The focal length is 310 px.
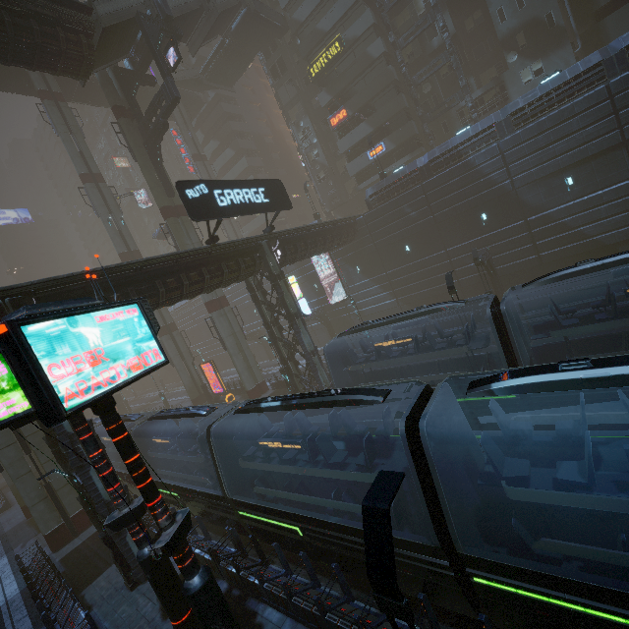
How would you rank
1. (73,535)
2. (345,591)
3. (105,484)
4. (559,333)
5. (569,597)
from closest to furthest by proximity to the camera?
1. (569,597)
2. (105,484)
3. (345,591)
4. (559,333)
5. (73,535)

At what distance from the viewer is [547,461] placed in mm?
6262

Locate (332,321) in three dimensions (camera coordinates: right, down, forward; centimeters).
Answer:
(214, 87, 3706)

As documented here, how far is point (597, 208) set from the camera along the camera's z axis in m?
21.1

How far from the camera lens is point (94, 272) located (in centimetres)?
1310

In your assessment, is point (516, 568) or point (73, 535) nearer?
point (516, 568)

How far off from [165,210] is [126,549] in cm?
2434

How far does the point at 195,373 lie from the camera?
121 ft

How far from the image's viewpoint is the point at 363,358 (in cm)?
1566

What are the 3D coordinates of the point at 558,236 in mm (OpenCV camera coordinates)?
(17643, -5644, 22719)

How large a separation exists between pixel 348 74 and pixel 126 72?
23.0m

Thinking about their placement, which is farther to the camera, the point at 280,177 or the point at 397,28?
the point at 280,177

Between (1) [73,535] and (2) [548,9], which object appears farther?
(2) [548,9]

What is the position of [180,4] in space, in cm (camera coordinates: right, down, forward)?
(-1174, -2713, 2752)

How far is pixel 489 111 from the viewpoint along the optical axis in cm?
3238

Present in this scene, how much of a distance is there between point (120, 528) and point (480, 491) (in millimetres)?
8499

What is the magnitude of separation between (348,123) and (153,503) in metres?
42.5

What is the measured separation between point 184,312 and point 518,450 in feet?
185

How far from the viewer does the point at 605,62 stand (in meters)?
19.1

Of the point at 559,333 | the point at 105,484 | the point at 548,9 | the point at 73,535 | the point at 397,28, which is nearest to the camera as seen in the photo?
the point at 105,484

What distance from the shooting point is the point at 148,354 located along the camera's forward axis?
6.34 meters

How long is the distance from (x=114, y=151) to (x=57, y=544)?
7921 centimetres

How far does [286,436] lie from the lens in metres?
11.8
